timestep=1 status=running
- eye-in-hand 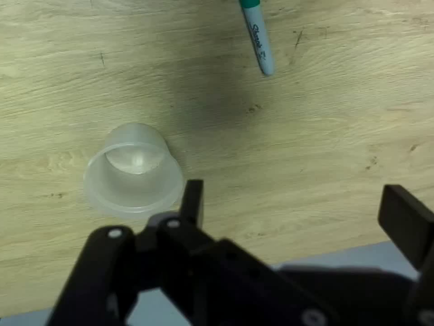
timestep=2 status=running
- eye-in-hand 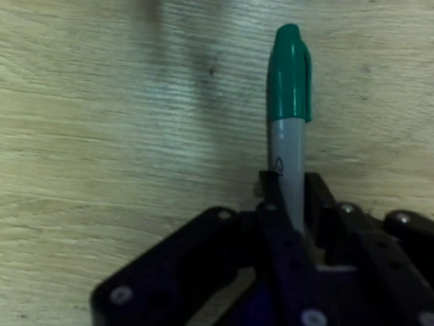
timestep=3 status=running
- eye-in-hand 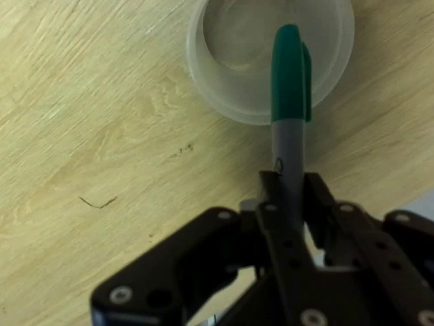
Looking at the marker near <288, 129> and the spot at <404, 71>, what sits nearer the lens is the marker near <288, 129>.
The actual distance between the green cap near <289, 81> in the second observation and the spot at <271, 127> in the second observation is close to 2.4cm.
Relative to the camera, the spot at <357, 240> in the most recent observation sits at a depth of 9.9cm.
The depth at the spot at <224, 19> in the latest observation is 29.1cm.
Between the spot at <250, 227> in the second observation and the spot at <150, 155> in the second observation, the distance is 8.3cm.
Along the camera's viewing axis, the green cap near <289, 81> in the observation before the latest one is 16.7cm out.
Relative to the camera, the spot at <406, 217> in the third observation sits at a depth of 11.7cm.
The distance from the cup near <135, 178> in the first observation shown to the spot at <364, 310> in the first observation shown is 43.3cm.
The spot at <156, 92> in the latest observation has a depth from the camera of 32.2cm.
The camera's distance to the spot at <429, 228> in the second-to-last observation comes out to 11.2cm.
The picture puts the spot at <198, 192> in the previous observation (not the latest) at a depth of 18.2cm.
